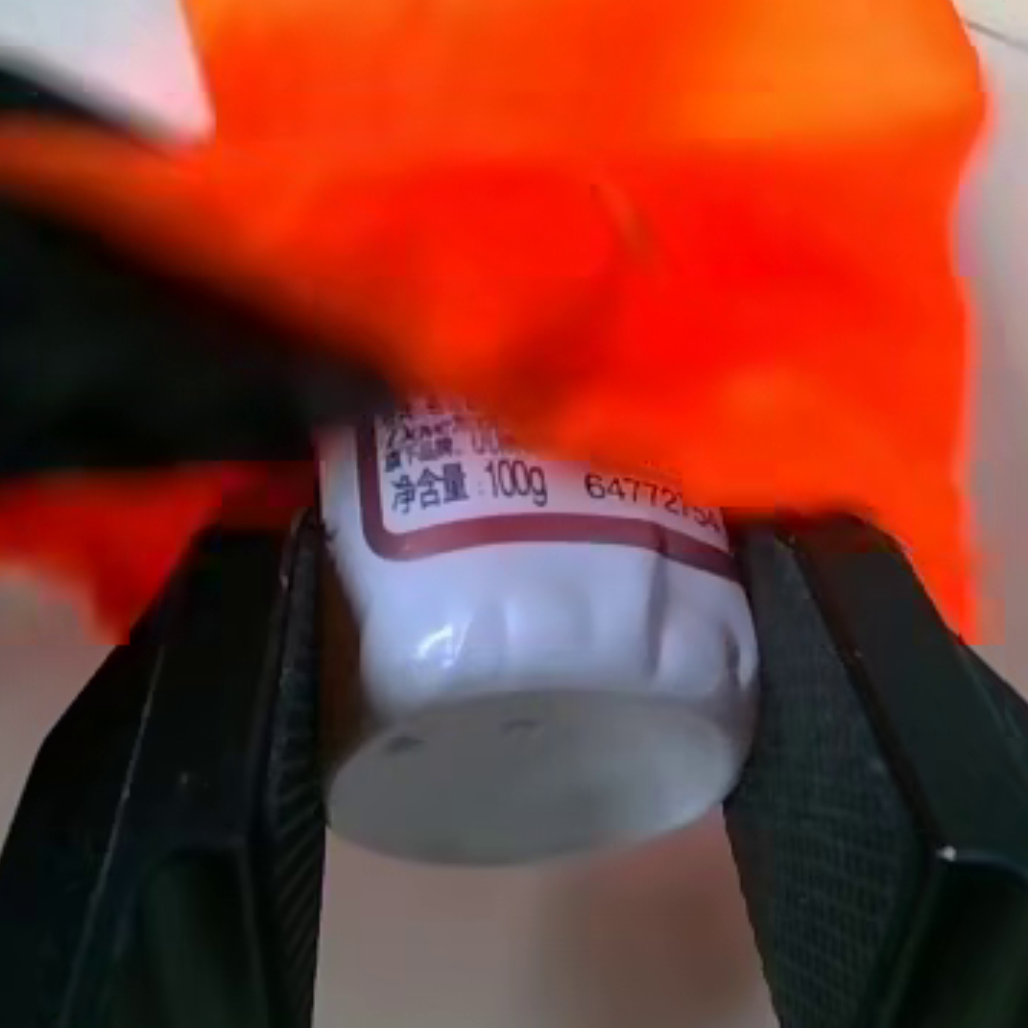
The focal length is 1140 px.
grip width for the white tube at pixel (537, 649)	1.1 inches.
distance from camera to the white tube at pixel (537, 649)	2.7 inches.
